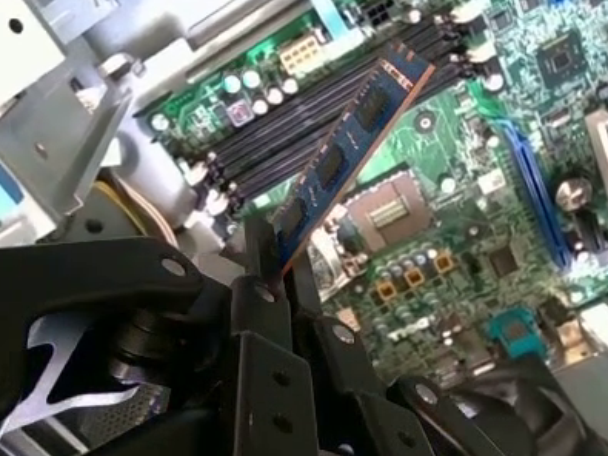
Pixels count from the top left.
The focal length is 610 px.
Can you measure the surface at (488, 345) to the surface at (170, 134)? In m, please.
0.234 metres.
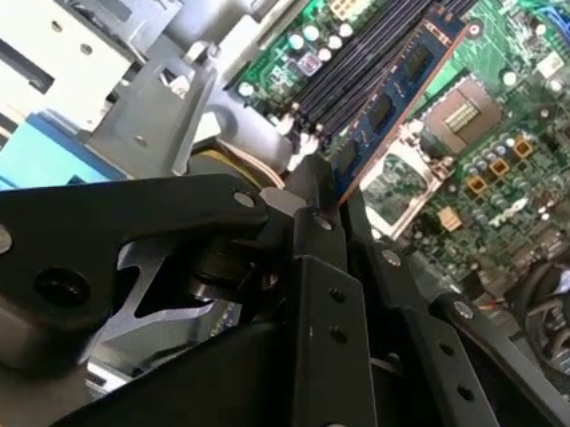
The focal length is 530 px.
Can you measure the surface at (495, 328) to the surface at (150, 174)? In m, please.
0.137 metres.
